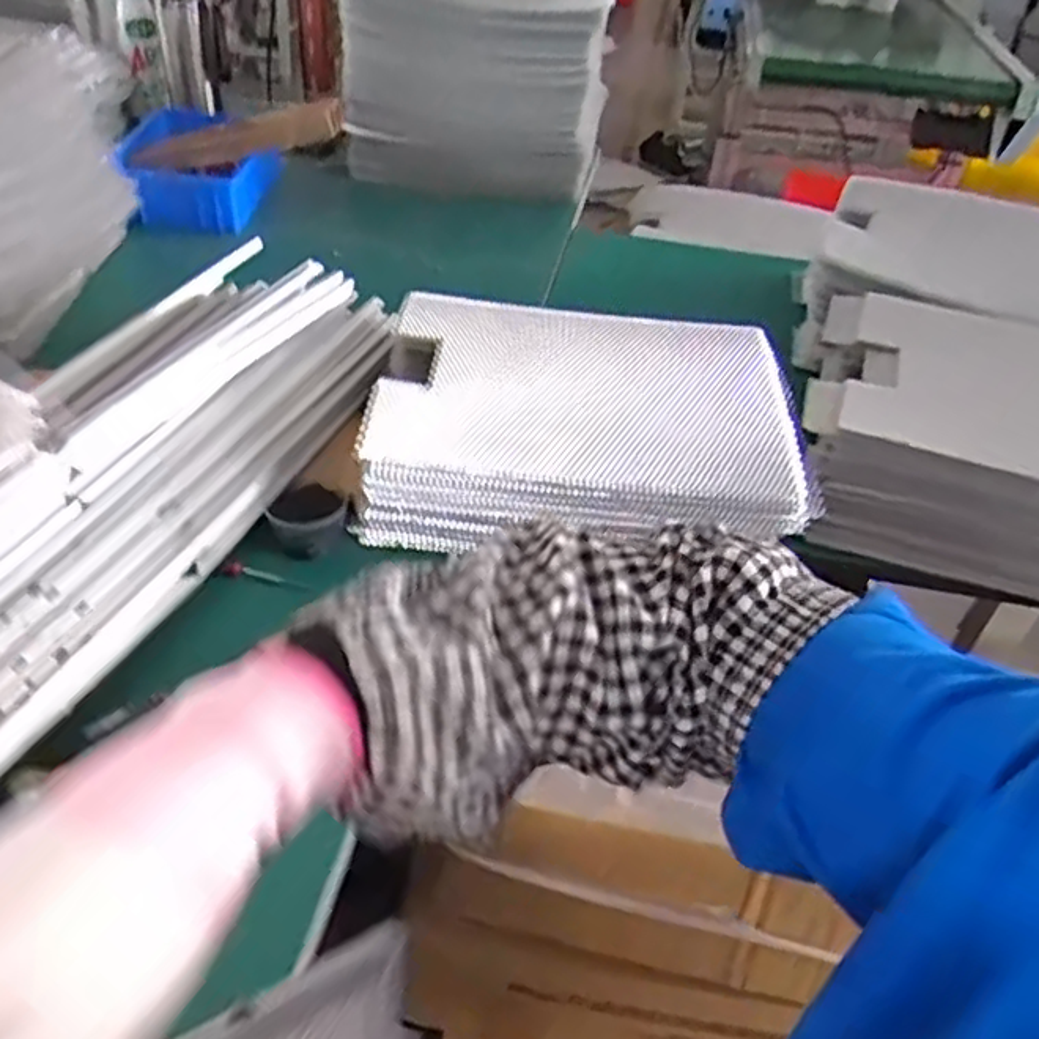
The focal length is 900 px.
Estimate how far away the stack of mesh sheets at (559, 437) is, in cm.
80.4
